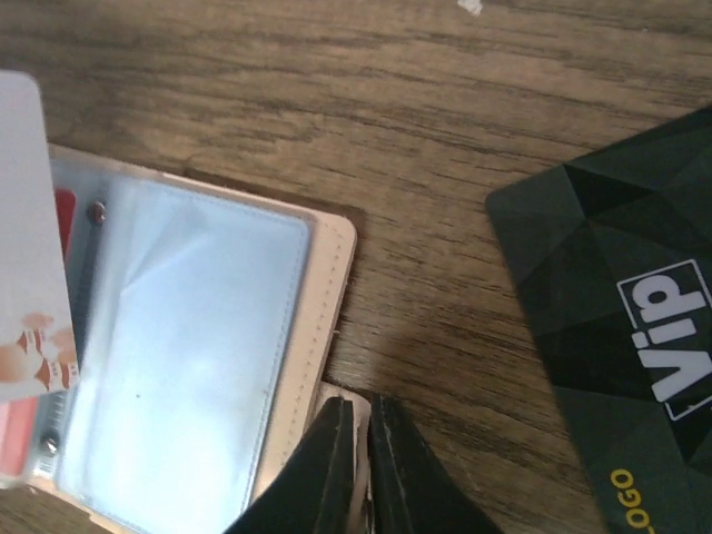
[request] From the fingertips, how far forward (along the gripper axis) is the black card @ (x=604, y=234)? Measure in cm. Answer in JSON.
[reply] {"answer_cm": 1.5}
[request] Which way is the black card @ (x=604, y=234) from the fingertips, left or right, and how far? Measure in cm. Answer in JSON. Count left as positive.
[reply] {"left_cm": -5.2}
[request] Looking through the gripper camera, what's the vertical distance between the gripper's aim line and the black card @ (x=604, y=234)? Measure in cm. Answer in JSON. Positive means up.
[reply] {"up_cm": 3.9}
